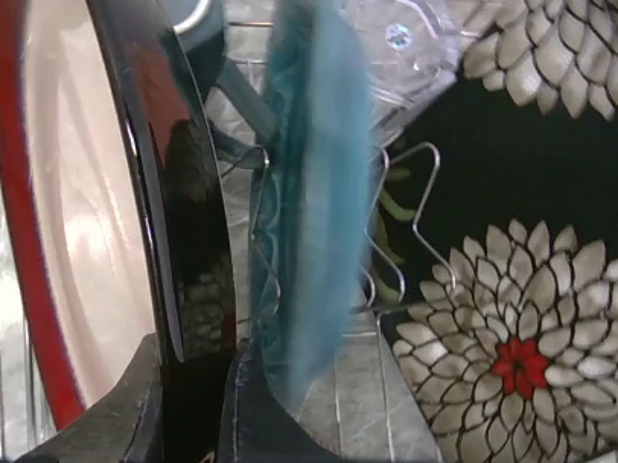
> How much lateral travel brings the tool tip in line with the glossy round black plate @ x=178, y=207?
Left 0.3 centimeters.
